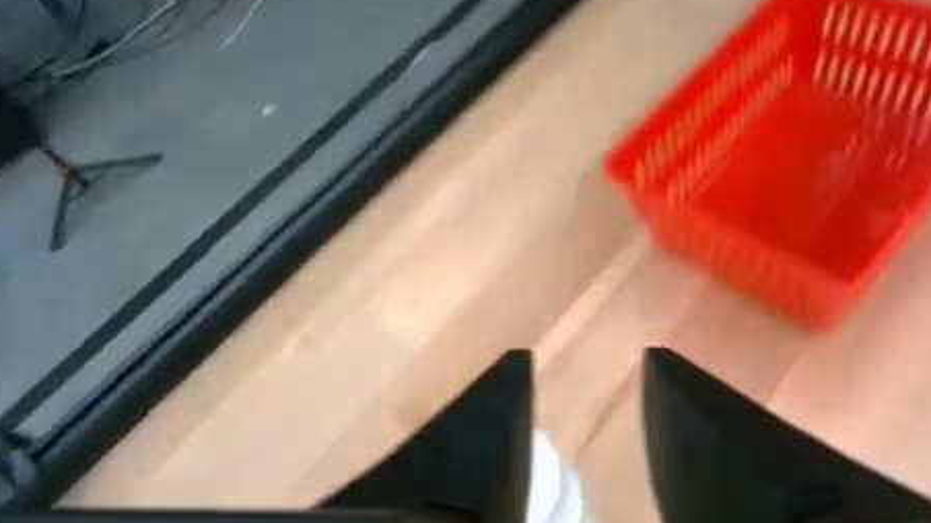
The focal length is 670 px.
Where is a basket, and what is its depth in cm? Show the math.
Pixel: (785, 167)
Endpoints: (702, 265), (913, 2)
Span in pixels = sqrt((913 - 702)^2 + (265 - 2)^2) = 337 px
True span: about 14.8 cm
Depth = focal length * true span / span in pixels = 670 * 14.8 / 337 = 29.4 cm
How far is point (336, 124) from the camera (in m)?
1.69
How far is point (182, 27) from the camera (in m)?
2.20
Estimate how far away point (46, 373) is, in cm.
143.3
